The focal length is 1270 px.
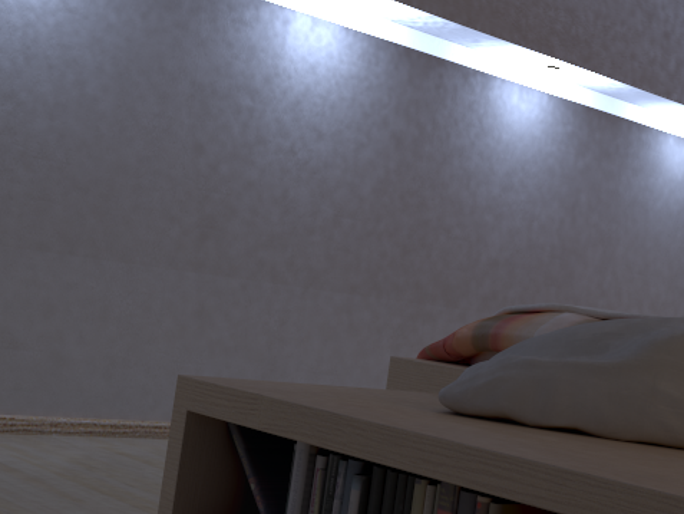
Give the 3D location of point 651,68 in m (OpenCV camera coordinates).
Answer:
(1.15, -0.70, 4.63)

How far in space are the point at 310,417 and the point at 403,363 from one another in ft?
2.76

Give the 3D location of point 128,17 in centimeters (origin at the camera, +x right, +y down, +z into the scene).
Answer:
(-58, -65, 357)

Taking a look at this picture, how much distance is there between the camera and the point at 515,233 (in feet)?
14.9

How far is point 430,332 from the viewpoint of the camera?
14.2ft

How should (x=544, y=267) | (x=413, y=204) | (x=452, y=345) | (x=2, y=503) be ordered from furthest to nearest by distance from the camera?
(x=544, y=267)
(x=413, y=204)
(x=452, y=345)
(x=2, y=503)

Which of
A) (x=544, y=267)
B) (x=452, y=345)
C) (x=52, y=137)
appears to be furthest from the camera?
(x=544, y=267)

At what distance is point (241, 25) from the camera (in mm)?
3792

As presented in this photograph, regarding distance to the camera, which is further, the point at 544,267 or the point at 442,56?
the point at 544,267

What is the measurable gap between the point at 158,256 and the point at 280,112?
1.93 ft

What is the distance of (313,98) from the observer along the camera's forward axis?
3.97 m

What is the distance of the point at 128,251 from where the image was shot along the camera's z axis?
361cm

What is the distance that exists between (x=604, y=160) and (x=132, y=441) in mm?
2205

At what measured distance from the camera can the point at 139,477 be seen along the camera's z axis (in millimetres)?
2969

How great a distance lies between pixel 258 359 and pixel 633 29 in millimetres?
1849

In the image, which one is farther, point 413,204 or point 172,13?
point 413,204

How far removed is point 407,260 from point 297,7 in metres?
0.91

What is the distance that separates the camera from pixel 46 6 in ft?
11.2

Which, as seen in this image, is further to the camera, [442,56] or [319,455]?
[442,56]

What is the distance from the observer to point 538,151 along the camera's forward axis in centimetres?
460

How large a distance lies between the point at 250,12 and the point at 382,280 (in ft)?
3.17

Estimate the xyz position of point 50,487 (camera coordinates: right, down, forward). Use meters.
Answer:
(-0.59, 0.47, 2.71)

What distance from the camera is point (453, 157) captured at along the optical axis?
14.3ft
